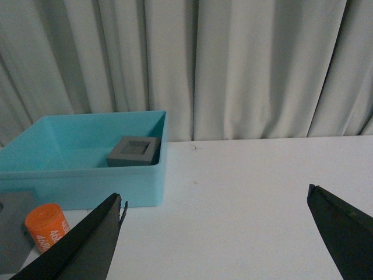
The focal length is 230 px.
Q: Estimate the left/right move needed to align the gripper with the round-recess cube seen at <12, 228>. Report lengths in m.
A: Left: 0.261 metres.
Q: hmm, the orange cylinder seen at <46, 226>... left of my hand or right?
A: Left.
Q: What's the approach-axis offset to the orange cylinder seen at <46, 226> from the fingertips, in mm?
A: 141 millimetres.
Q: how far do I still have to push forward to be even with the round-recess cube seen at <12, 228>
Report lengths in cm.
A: 14.9 centimetres.
